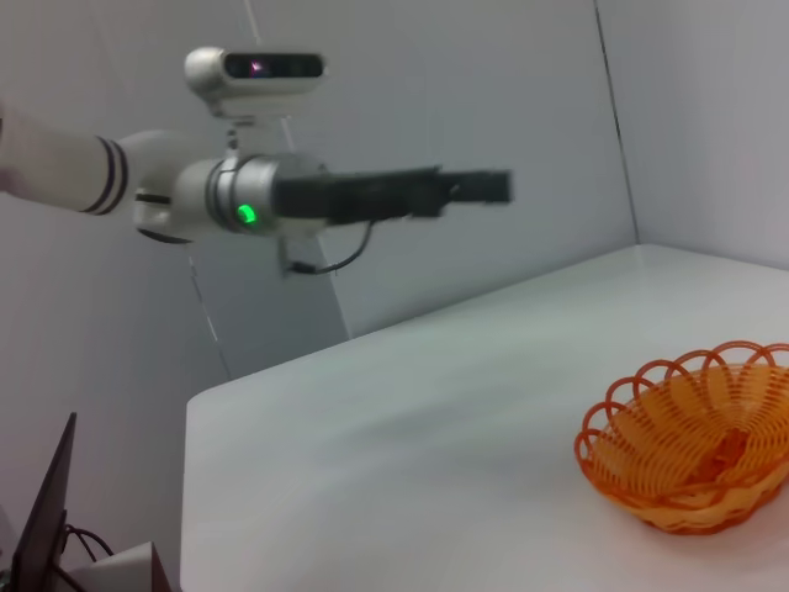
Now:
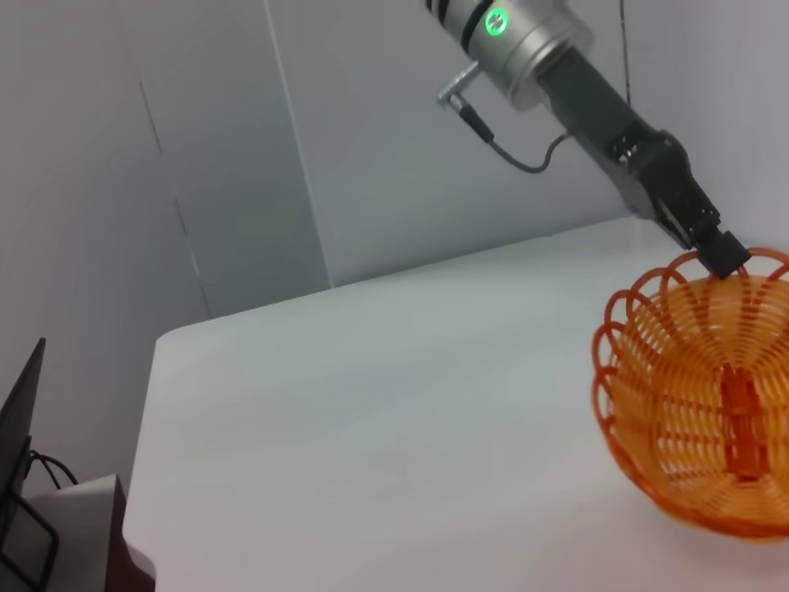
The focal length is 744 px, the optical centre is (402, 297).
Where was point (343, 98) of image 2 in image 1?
[348, 157]
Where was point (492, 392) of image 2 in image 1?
[521, 423]
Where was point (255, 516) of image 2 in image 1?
[307, 559]
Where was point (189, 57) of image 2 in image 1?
[195, 131]
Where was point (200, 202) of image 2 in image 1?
[214, 268]
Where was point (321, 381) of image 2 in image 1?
[353, 427]
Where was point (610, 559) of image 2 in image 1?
[657, 567]
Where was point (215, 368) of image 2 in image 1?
[247, 424]
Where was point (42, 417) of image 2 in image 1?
[71, 492]
